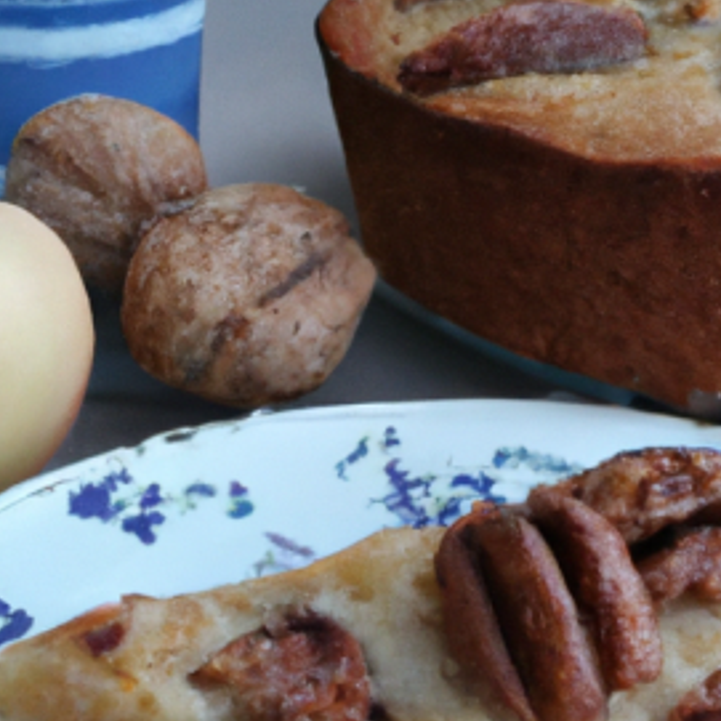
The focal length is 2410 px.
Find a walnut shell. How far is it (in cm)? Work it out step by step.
Location: (246, 293)
Edge pixels: (123, 325), (371, 264)
Apparent size = sqrt((371 - 123)**2 + (325 - 264)**2) = 255 px
Physical size ~ 4.1 cm
Depth = focal length * physical size / apparent size = 2410 * 4.1 / 255 = 38.7 cm
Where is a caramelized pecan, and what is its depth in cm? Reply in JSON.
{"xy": [679, 490], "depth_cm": 30.8}
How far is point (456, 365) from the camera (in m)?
0.43
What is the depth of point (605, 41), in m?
0.41
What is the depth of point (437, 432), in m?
0.36
